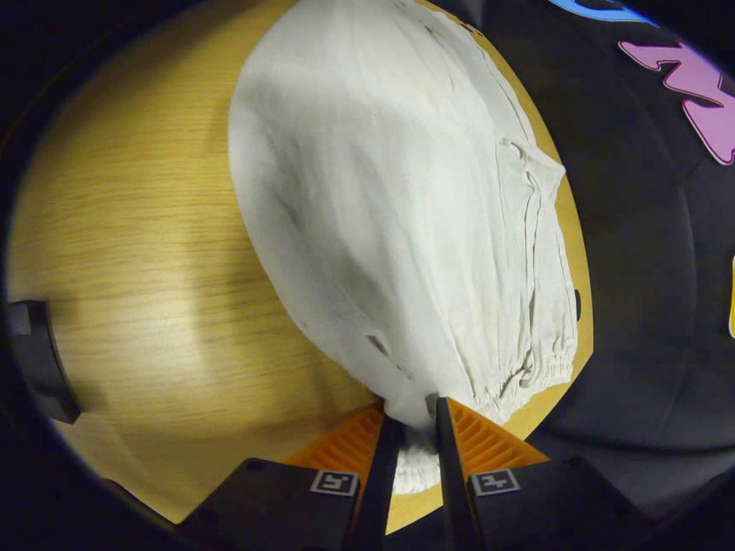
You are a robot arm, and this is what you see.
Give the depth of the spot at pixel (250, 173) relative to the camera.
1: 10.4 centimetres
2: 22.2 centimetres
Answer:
1
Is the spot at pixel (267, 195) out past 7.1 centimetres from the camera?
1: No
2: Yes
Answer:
2
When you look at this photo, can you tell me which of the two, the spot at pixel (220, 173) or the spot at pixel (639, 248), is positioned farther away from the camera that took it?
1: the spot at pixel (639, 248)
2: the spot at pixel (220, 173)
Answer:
1
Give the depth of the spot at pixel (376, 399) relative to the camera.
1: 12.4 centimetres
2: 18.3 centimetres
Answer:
1
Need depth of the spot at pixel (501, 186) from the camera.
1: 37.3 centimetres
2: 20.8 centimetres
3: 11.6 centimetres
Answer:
2
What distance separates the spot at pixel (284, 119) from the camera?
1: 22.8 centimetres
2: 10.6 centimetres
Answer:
2
